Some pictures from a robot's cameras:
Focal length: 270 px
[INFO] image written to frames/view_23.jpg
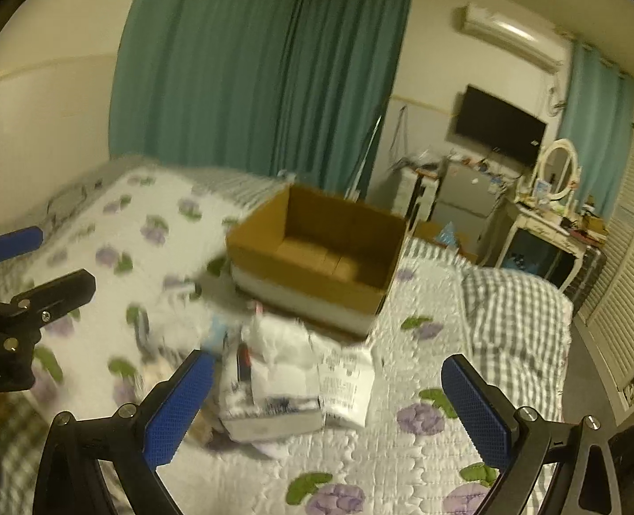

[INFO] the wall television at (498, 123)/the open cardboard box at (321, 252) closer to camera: the open cardboard box
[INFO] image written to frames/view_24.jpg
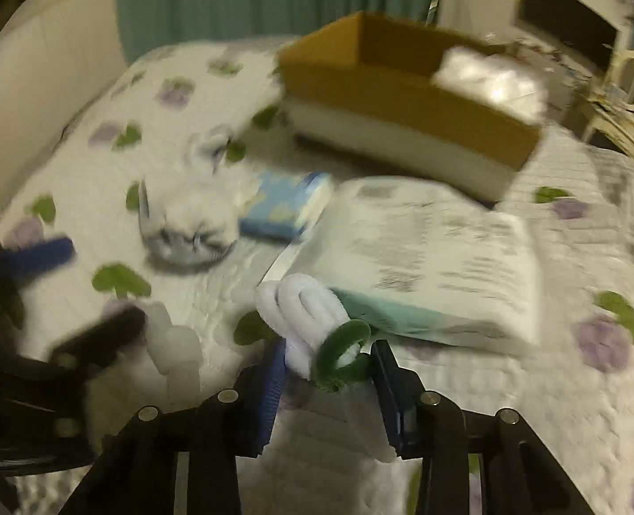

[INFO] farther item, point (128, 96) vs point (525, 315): point (128, 96)
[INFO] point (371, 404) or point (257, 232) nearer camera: point (371, 404)
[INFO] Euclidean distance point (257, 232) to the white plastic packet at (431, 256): 12 cm
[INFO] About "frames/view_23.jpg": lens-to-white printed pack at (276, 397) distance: 17 cm
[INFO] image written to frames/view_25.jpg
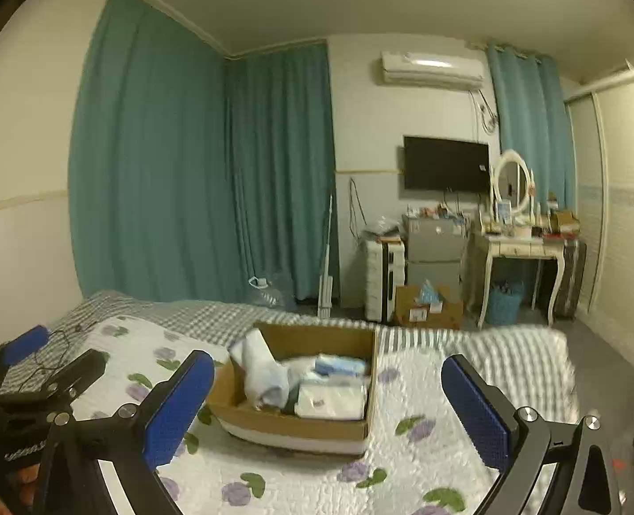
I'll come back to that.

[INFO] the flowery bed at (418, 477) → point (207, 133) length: 223 cm
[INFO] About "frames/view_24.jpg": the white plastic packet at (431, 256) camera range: 13 cm
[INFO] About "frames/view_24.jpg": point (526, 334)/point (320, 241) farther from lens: point (320, 241)
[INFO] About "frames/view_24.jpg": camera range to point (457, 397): 11 cm
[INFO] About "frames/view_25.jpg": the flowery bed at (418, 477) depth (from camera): 22 cm
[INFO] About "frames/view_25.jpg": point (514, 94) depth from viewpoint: 154 cm
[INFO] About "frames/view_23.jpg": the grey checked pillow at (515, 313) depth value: 32 cm
